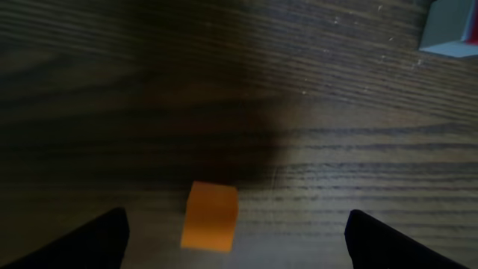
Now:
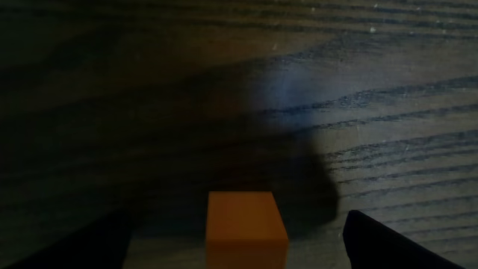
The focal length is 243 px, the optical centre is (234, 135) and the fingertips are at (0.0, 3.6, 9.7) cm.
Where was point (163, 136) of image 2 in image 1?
[168, 139]
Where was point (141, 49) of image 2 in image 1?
[165, 86]
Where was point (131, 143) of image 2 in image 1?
[147, 141]
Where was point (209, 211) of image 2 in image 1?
[192, 189]
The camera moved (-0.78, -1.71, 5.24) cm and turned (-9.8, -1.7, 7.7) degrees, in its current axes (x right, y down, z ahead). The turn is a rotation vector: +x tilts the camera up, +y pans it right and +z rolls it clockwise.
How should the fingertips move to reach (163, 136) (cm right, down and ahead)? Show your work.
Same point in image 1: (168, 139)
Lens distortion: small
Without the rotation = (168, 139) rotated by (9.8, 1.7, -7.7) degrees = (173, 106)
Shift in y = 106 - 136 = -30 px
Pixels from centre = 106 - 135 = -29 px
Depth = (focal length * move down - pixels from centre * move ahead) / shift = (243 * (-1.71) - (-29) * 5.24) / (-30) = (-415.53 - (-151.96)) / (-30) = -263.57 / (-30) = 8.8 cm
Right of the camera = (x - centre x) * depth / focal length = (163 - 234) * 8.8 / 243 = -2.6 cm
Down from the camera = (y - centre y) * depth / focal length = (136 - 135) * 8.8 / 243 = 0.0 cm
From the fingertips = (right, down, depth) - fingertips = (-2.6, 0.0, 8.8) - (0.0, 3.6, 9.7) = (-2.6, -3.6, -0.9) cm
Would closing now pinch that exact spot? no
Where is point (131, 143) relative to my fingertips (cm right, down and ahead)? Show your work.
Same point in image 1: (147, 141)
Lens distortion: small
Without the rotation = (147, 141) rotated by (9.8, 1.7, -7.7) degrees = (153, 111)
Shift in y = 111 - 143 = -32 px
Pixels from centre = 111 - 135 = -24 px
Depth = (focal length * move down - pixels from centre * move ahead) / shift = (243 * (-1.71) - (-24) * 5.24) / (-32) = (-415.53 - (-125.76)) / (-32) = -289.77 / (-32) = 9.1 cm
Right of the camera = (x - centre x) * depth / focal length = (131 - 234) * 9.1 / 243 = -3.9 cm
Down from the camera = (y - centre y) * depth / focal length = (143 - 135) * 9.1 / 243 = 0.3 cm
From the fingertips = (right, down, depth) - fingertips = (-3.9, 0.3, 9.1) - (0.0, 3.6, 9.7) = (-3.9, -3.3, -0.6) cm
Would closing now pinch that exact spot? no
